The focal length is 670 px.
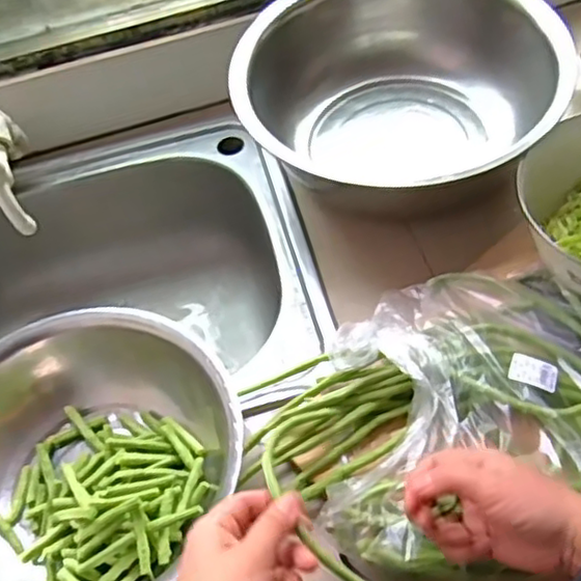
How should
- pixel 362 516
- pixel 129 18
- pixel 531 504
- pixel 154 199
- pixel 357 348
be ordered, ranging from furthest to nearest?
pixel 154 199
pixel 129 18
pixel 357 348
pixel 362 516
pixel 531 504

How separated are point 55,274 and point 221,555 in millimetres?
565

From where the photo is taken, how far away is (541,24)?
0.697 meters

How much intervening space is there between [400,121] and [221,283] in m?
0.295

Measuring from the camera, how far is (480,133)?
76.1 centimetres

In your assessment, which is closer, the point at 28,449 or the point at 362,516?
the point at 362,516

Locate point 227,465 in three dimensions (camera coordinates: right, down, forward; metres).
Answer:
(-0.046, 0.132, 0.501)

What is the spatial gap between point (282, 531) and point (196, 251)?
0.549 meters

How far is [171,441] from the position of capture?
562mm

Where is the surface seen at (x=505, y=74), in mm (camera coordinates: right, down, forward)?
(234, -232, 729)

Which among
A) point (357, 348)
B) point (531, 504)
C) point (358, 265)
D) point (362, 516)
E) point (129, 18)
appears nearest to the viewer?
point (531, 504)

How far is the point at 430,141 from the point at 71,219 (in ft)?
1.436

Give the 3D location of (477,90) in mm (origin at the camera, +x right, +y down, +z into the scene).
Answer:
(221, -232, 792)

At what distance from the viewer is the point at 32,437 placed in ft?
1.943

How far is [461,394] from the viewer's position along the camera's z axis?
0.519 metres

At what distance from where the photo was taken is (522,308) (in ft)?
1.914

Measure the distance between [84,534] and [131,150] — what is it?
1.563 feet

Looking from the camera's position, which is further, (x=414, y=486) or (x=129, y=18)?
(x=129, y=18)

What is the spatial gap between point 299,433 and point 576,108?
56.1 centimetres

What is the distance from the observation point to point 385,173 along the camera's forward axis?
2.445ft

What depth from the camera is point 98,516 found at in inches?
19.83

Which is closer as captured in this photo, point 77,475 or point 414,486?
point 414,486

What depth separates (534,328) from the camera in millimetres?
576
